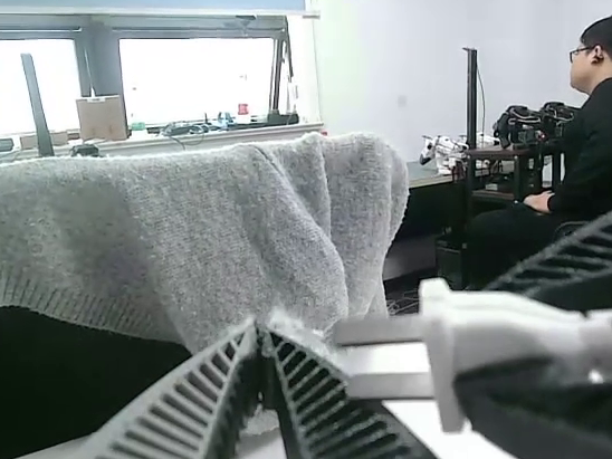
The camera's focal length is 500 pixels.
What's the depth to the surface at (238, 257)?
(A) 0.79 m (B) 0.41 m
(B) 0.41 m
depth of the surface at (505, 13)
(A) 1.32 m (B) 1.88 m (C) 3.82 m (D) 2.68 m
(D) 2.68 m
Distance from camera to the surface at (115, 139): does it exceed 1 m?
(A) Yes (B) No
(A) Yes
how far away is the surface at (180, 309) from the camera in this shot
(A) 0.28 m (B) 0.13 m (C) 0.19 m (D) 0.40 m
(D) 0.40 m
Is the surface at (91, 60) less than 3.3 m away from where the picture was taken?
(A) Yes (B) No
(A) Yes
